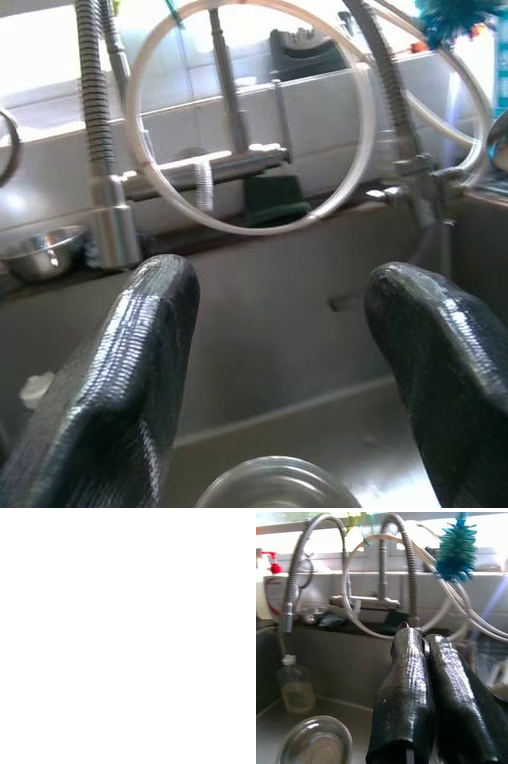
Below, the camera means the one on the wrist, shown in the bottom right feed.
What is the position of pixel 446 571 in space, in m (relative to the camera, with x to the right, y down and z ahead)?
(0.095, -0.098, 0.304)

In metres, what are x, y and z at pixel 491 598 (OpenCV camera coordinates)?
(0.222, -0.080, 0.417)

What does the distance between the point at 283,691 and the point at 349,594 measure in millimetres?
317

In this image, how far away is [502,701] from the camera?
0.798 feet

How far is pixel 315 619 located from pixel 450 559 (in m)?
0.398

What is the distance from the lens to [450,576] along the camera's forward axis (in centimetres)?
30.8

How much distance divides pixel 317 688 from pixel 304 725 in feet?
0.595

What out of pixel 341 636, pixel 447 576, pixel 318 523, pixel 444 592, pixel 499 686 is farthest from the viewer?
pixel 341 636

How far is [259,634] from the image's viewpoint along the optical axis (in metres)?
0.575

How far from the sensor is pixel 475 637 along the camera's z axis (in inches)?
16.07

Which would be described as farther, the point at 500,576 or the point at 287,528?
the point at 287,528

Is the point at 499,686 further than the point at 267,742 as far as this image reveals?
No

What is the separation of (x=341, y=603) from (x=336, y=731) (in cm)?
29.3

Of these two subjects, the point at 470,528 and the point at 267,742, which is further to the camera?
the point at 267,742

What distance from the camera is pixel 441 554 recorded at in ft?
0.996

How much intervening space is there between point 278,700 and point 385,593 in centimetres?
44.7

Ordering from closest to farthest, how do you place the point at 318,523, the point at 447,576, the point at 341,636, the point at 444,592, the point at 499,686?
the point at 499,686
the point at 447,576
the point at 318,523
the point at 444,592
the point at 341,636

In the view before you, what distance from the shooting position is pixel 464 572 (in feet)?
0.967

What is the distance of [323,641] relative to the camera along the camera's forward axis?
56.9cm

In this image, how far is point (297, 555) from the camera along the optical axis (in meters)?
0.364

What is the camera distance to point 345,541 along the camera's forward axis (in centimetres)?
48.4

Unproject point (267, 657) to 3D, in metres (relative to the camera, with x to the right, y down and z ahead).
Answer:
(-0.314, 0.052, 0.598)

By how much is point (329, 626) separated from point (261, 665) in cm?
22.1
